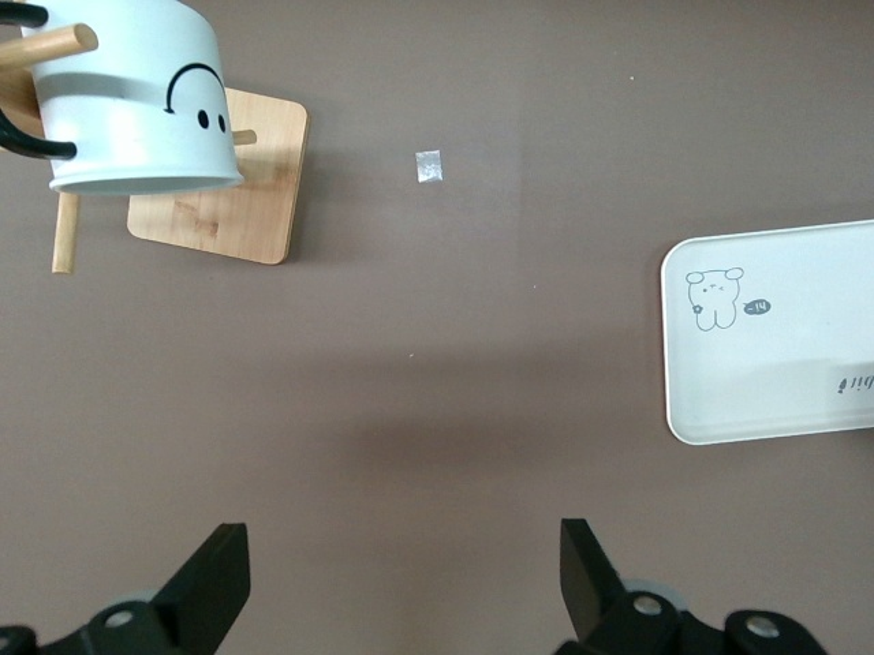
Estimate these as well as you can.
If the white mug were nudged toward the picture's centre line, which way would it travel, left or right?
right
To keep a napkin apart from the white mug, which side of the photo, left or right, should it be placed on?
right
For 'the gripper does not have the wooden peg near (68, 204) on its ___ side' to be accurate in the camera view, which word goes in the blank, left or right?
right
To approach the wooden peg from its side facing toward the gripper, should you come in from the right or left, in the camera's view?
right
